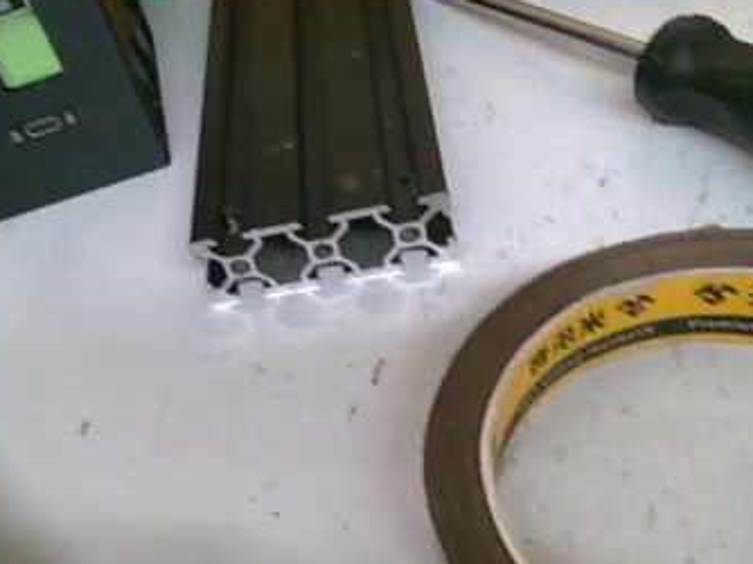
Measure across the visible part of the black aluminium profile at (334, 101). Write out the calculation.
Actual span ≈ 5.9 cm
Edge pixels: (201, 126), (427, 84)
Apparent span = sqrt((427 - 201)^2 + (126 - 84)^2) = 230 px
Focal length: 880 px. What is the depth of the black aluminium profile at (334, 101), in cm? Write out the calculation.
Distance = focal length * actual span / apparent span = 880 * 5.9 / 230 = 22.6 cm
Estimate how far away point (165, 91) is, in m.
0.28
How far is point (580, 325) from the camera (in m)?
0.17
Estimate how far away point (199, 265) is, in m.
0.23
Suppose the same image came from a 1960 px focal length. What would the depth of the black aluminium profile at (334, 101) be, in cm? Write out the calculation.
Distance = focal length * actual span / apparent span = 1960 * 5.9 / 230 = 50.3 cm
